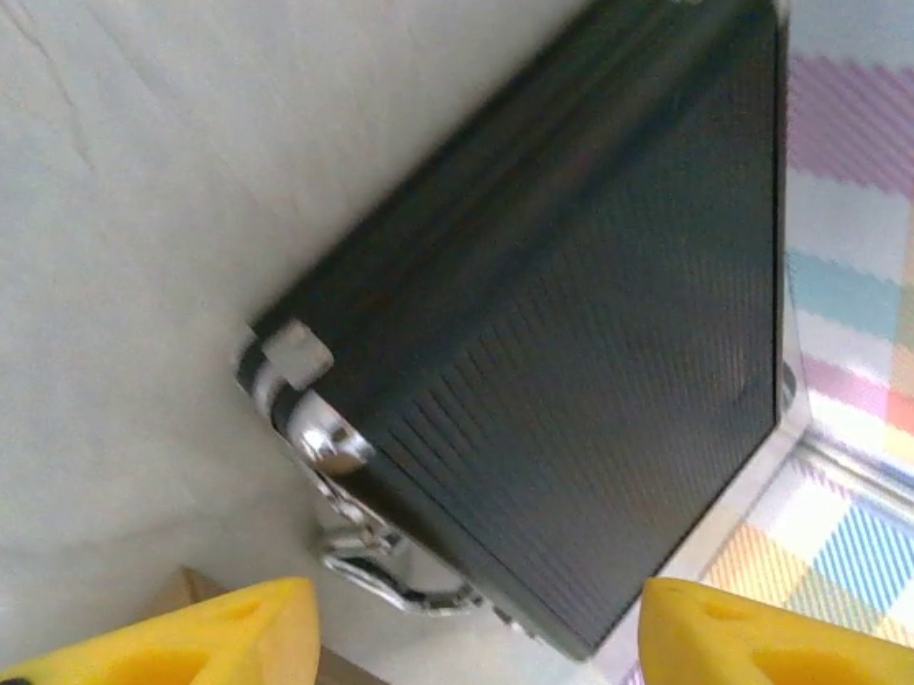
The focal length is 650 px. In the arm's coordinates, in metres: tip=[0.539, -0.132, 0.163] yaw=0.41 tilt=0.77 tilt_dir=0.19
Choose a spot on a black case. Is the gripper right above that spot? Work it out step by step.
Black case: at (525, 372)
Going straight down, the gripper lands at: (131, 293)
Error right in the picture ≈ 0.083 m
Error up in the picture ≈ -0.032 m
Picture right, in the arm's axes = (cos(yaw), sin(yaw)) = (cos(0.41), sin(0.41)) = (0.917, 0.399)
Picture up, in the arm's axes = (-sin(yaw), cos(yaw)) = (-0.399, 0.917)
Move = error right × picture right + error up × picture up = 0.083 × (0.917, 0.399) + (-0.032) × (-0.399, 0.917) = (0.089, 0.004) m
Goal = tip + move = (0.539, -0.132) + (0.089, 0.004) = (0.628, -0.128) m
Length of the move = √(0.089² + 0.004²) = 0.089 m
Lined up (within 0.02 m)? 0.089 ≥ 0.02, so no
